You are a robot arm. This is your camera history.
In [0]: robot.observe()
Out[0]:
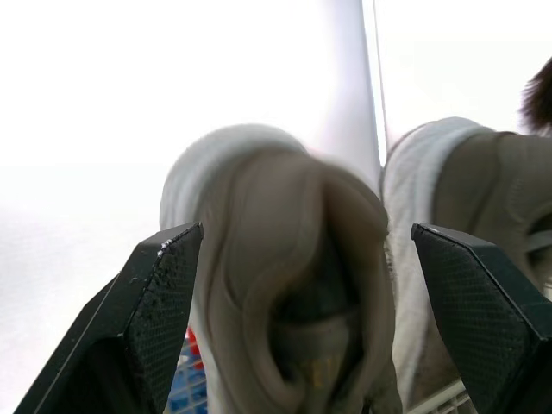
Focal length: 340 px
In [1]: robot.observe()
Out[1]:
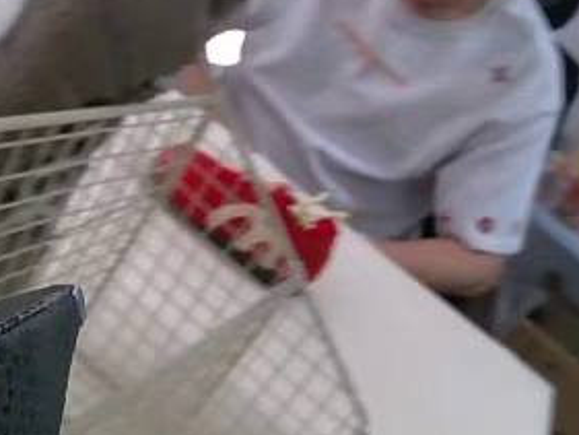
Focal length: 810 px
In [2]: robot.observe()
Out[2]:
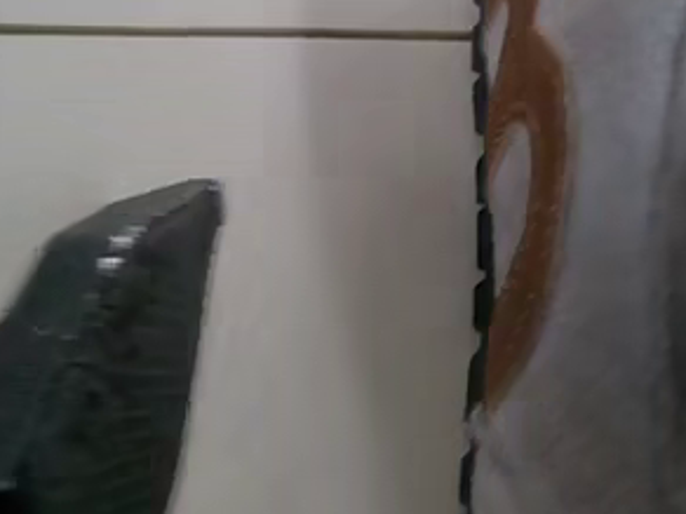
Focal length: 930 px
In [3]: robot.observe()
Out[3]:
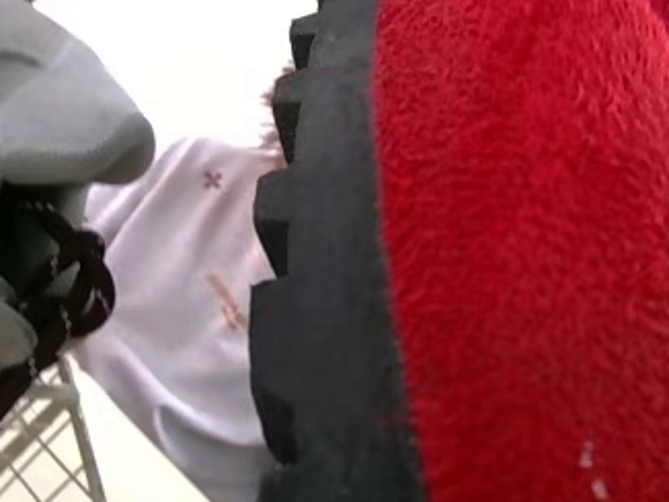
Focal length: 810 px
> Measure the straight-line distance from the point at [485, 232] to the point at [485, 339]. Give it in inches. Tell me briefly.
roughly 0.3 inches
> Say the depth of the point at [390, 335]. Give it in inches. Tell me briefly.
Estimated at 2.6 inches.
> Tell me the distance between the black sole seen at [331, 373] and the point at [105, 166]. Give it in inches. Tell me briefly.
Somewhere around 4.4 inches.
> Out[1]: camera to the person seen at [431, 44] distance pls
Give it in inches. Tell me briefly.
Estimated at 38.0 inches.
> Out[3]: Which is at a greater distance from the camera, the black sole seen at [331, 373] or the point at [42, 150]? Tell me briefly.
Looks like the point at [42, 150].
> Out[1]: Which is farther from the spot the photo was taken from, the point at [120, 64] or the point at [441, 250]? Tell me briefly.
the point at [441, 250]
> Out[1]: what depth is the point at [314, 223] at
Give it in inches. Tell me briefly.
Looks like 24.4 inches.
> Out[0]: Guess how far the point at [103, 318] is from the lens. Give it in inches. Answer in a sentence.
I'd say 2.3 inches.
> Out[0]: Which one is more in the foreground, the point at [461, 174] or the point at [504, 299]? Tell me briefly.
The point at [504, 299].
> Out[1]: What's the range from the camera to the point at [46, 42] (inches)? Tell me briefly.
Estimated at 10.4 inches.
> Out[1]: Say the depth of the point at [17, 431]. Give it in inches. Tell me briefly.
3.1 inches or so.
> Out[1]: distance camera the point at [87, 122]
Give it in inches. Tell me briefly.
Close to 11.3 inches.
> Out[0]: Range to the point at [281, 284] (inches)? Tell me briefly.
About 3.6 inches.
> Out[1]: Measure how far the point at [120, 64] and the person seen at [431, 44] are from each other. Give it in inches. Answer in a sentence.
I'd say 29.2 inches.
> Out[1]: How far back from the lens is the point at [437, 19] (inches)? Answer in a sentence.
The camera is 37.5 inches from the point at [437, 19].
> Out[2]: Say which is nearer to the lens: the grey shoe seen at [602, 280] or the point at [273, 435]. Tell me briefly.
The grey shoe seen at [602, 280], I think.
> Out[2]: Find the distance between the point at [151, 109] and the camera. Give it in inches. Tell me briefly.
Estimated at 5.6 inches.
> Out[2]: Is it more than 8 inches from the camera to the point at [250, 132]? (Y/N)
N
